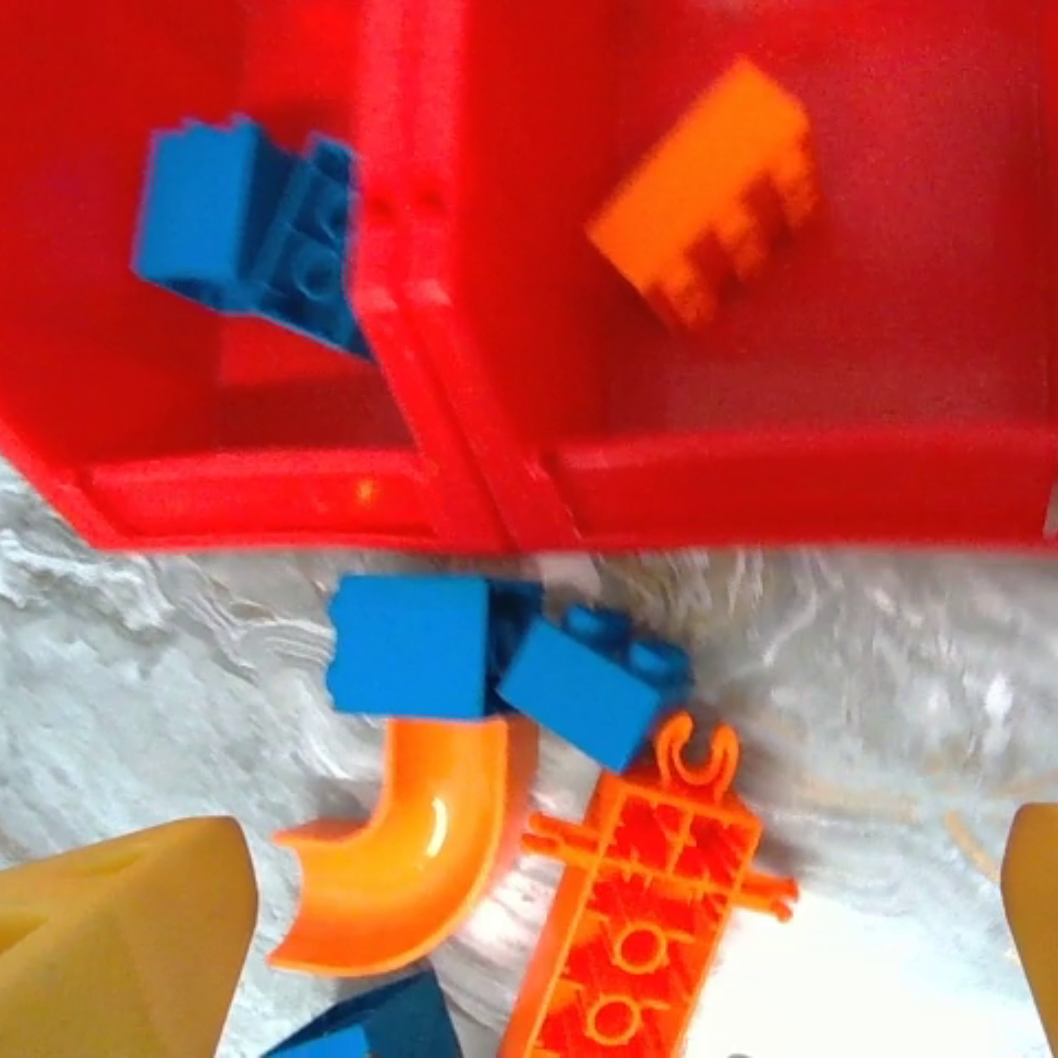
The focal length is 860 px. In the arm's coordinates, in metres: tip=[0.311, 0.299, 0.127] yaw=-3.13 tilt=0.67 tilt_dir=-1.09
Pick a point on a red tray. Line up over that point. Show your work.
Red tray: pixel (794, 474)
Spot straight below the gripper: (789, 748)
Error right in the image ≈ 0.012 m
Error up in the image ≈ 0.053 m
Image right, in the arm's axes = (cos(yaw), sin(yaw)) = (cos(-3.13), sin(-3.13)) = (-1.000, -0.012)
Image up, in the arm's axes = (-sin(yaw), cos(yaw)) = (0.012, -1.000)
Move = error right × image right + error up × image up = 0.012 × (-1.000, -0.012) + 0.053 × (0.012, -1.000) = (-0.011, -0.053) m
Target = tip + move = (0.311, 0.299) + (-0.011, -0.053) = (0.300, 0.246) m
Length of the move = √((-0.011)² + (-0.053)²) = 0.054 m
Lined up to begin with (within 0.02 m)? 0.054 ≥ 0.02, so no
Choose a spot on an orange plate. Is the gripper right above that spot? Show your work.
Orange plate: pixel (640, 915)
Spot straight below the gripper: (789, 748)
Error right in the image ≈ -0.026 m
Error up in the image ≈ -0.031 m
Image right, in the arm's axes = (cos(yaw), sin(yaw)) = (cos(-3.13), sin(-3.13)) = (-1.000, -0.012)
Image up, in the arm's axes = (-sin(yaw), cos(yaw)) = (0.012, -1.000)
Move = error right × image right + error up × image up = -0.026 × (-1.000, -0.012) + (-0.031) × (0.012, -1.000) = (0.026, 0.031) m
Target = tip + move = (0.311, 0.299) + (0.026, 0.031) = (0.337, 0.330) m
Length of the move = √(0.026² + 0.031²) = 0.040 m
Lined up (within 0.02 m)? 0.040 ≥ 0.02, so no
